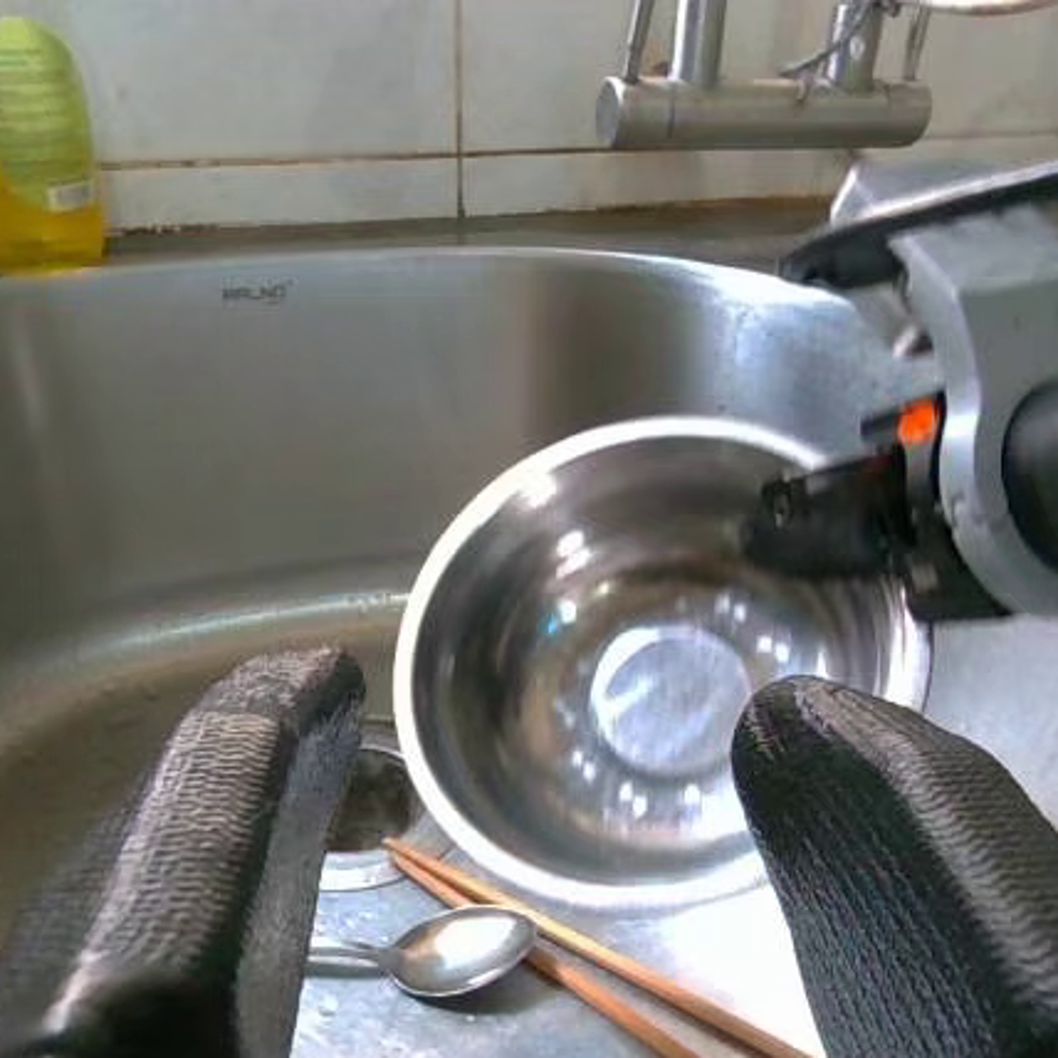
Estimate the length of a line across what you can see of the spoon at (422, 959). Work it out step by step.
Physical size ≈ 7.5 cm
Edges: (333, 978), (537, 937)
Size in pixels = √((537 − 333)² + (978 − 937)²) = 208 px
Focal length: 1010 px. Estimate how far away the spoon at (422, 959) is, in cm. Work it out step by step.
Distance = focal length × physical size ÷ size in pixels = 1010 × 7.5 ÷ 208 = 36.4 cm
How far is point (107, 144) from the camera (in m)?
0.47
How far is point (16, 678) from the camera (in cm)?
46.1
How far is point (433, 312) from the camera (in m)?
0.49
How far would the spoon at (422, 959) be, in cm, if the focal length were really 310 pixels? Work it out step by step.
Distance = focal length × physical size ÷ size in pixels = 310 × 7.5 ÷ 208 = 11.2 cm
